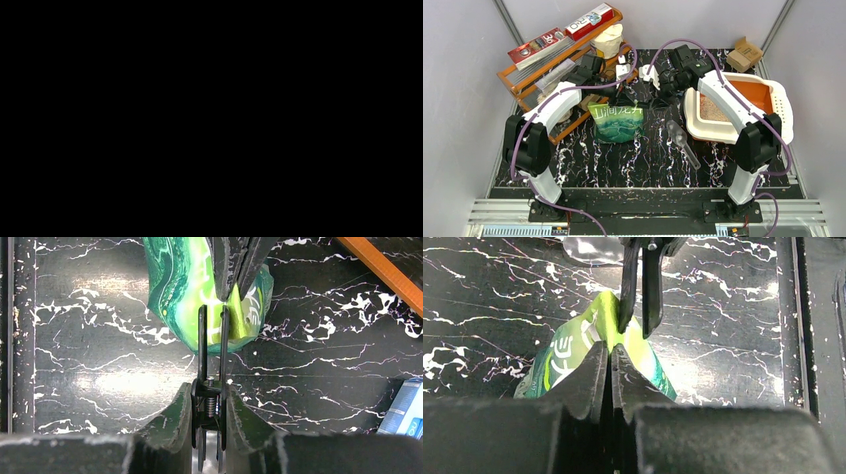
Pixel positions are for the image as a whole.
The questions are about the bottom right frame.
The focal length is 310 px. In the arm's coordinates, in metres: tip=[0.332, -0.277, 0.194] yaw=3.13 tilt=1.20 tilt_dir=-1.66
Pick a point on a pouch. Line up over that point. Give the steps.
Pouch: at (565, 355)
Spot straight below the gripper: (578, 385)
Error right in the picture ≈ -0.019 m
Error up in the picture ≈ 0.002 m
Picture right, in the arm's axes = (cos(yaw), sin(yaw)) = (cos(3.13), sin(3.13)) = (-1.000, 0.012)
Picture up, in the arm's axes = (-sin(yaw), cos(yaw)) = (-0.012, -1.000)
Move = error right × picture right + error up × picture up = -0.019 × (-1.000, 0.012) + 0.002 × (-0.012, -1.000) = (0.019, -0.002) m
Goal = tip + move = (0.332, -0.277) + (0.019, -0.002) = (0.351, -0.279) m
Distance to move = √(0.019² + (-0.002)²) = 0.019 m
Lined up before the move (within 0.02 m)? 0.019 < 0.02, so yes
